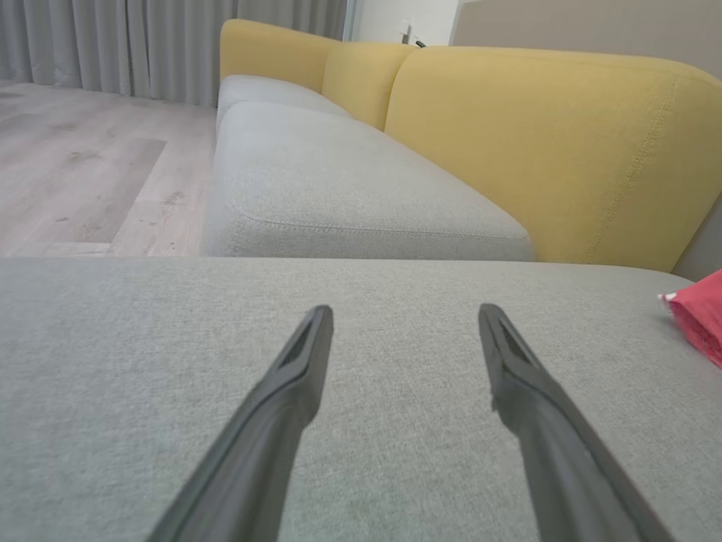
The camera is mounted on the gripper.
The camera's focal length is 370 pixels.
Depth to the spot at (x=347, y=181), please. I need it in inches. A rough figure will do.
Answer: ~24 inches
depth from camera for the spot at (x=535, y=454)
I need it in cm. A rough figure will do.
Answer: ~7 centimetres
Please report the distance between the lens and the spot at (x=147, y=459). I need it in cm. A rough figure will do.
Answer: ~15 centimetres
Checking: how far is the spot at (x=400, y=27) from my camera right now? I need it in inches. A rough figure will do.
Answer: ~83 inches
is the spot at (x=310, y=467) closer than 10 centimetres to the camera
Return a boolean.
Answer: False
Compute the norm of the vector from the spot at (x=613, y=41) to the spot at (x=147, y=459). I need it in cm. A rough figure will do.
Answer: ~126 centimetres
